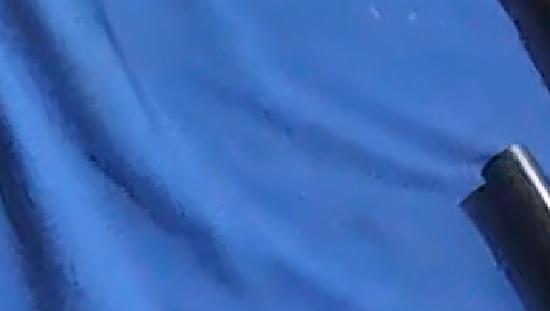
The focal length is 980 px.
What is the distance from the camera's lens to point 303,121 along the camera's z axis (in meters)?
0.468

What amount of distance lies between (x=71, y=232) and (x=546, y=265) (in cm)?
20.3

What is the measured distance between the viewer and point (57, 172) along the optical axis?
44.7cm

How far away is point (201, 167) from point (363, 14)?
0.414 feet

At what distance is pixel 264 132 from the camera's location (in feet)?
1.529

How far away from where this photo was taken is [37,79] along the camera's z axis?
0.477 metres

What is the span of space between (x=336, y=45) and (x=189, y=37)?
0.241ft

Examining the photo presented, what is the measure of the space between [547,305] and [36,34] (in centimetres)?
27.5

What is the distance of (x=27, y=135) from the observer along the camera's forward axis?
45.8 cm

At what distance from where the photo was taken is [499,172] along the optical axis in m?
0.443

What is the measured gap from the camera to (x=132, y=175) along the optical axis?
1.477ft

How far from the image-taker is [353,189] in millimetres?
448

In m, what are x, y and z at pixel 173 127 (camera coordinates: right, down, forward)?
(-0.046, -0.013, 0.467)

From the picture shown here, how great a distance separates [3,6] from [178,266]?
0.559ft

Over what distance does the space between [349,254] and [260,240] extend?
0.040 metres

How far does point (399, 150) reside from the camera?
462mm

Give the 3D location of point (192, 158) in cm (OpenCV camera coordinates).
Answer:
(-3.7, 0.1, 45.7)

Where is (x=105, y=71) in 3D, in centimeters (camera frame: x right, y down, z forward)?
(-8.0, -4.0, 48.4)
